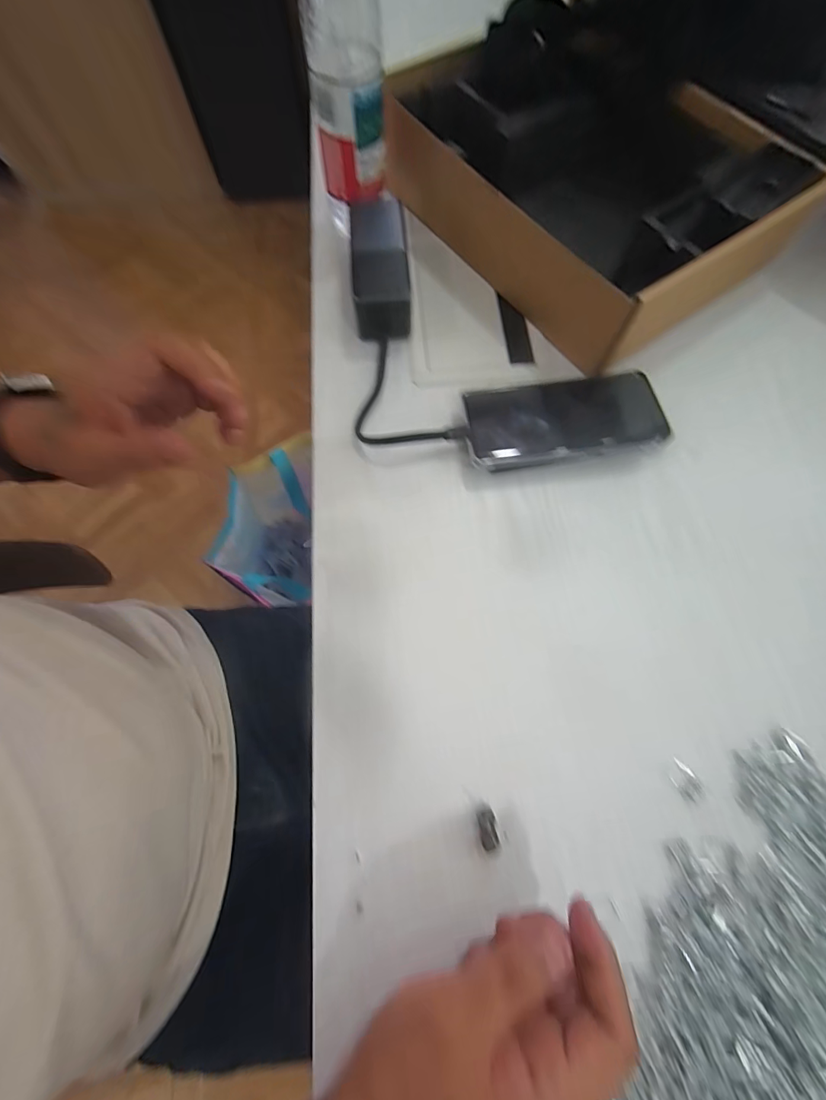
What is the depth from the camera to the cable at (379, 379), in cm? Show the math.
Edges: (353, 429), (465, 429)
True size parallel to the image plane ≈ 9.9 cm
Size in pixels = 465 - 353 = 112 px
Focal length ≈ 420 px
Depth = focal length · true size / size in pixels = 420 · 9.9 / 112 = 37.1 cm
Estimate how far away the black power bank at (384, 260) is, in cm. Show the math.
Edges: (373, 199), (385, 340)
True size parallel to the image plane ≈ 13.7 cm
Size in pixels = √((385 - 373)² + (340 - 199)²) = 142 px
Depth = focal length · true size / size in pixels = 420 · 13.7 / 142 = 40.5 cm
